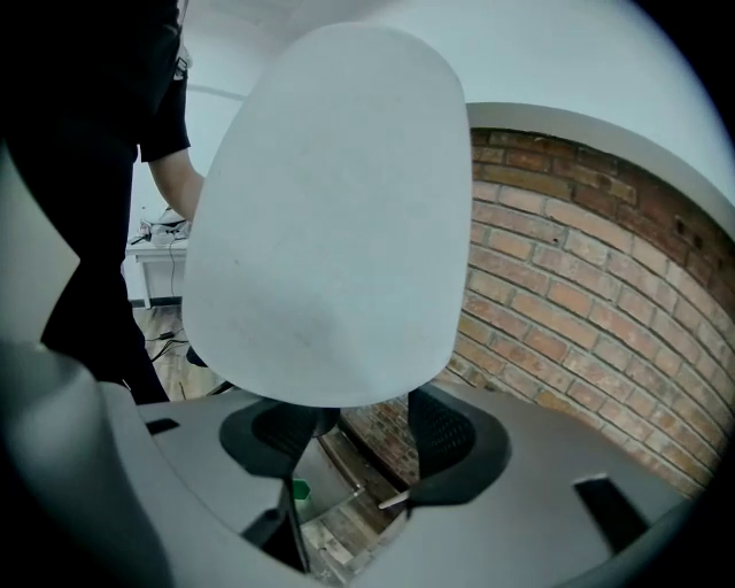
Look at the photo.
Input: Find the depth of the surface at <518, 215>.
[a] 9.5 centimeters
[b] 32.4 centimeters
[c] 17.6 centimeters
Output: b
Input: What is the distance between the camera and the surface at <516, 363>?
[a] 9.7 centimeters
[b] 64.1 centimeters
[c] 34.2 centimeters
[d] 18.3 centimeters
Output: c
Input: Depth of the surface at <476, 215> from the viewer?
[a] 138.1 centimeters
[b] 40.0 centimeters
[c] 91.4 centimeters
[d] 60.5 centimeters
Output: b
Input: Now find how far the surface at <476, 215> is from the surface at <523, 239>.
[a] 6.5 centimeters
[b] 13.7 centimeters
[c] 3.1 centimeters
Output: b
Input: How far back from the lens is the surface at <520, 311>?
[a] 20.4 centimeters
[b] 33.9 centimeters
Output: b
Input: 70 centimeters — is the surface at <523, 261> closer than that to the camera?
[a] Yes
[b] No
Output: a
